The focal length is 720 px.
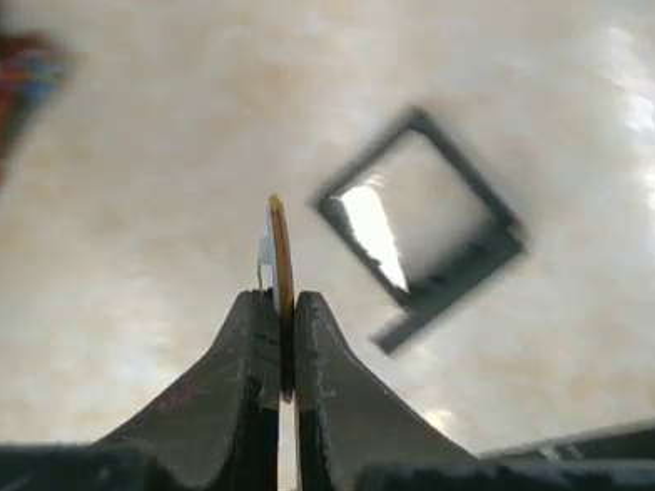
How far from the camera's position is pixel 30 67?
1.114 feet

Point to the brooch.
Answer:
(278, 239)

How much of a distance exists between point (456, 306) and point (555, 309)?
0.150 ft

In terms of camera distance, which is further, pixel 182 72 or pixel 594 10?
pixel 182 72

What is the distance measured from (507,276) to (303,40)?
0.148 metres

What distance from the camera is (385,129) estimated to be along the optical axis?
0.342 metres

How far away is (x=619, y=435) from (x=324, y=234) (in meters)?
0.171

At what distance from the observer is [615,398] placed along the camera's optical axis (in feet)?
1.155

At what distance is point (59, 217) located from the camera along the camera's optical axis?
15.13 inches

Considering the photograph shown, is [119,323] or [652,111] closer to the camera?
[652,111]

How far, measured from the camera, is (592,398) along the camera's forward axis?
0.354 metres

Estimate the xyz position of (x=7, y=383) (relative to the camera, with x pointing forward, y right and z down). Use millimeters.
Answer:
(414, -184, 79)

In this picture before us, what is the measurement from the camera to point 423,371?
1.202ft

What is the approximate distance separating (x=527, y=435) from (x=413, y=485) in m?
0.353

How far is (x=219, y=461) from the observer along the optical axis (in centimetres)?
6.8

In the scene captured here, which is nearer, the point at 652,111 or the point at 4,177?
the point at 652,111

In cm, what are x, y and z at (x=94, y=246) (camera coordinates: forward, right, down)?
(38.4, -12.5, 0.0)

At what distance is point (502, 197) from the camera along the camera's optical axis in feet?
1.115
